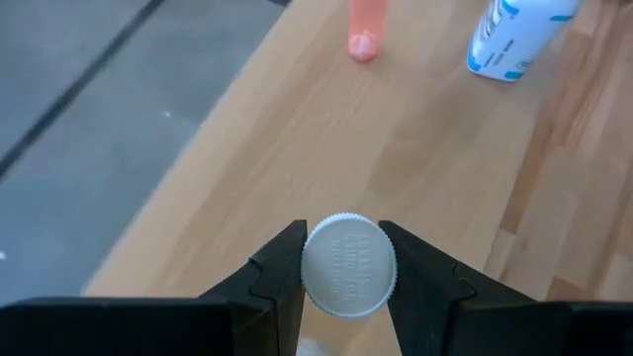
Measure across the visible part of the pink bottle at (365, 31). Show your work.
Actual size ≈ 2.3 cm
Edges: (348, 30), (382, 32)
Apparent size = sqrt((382 - 348)^2 + (32 - 30)^2) = 34 px
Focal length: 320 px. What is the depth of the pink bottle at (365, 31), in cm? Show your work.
Distance from the camera = focal length * actual size / apparent size = 320 * 2.3 / 34 = 21.6 cm
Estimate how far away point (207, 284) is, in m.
0.181
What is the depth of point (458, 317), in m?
0.057
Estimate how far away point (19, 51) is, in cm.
154.4
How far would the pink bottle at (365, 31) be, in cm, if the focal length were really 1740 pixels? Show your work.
Distance from the camera = focal length * actual size / apparent size = 1740 * 2.3 / 34 = 117.7 cm
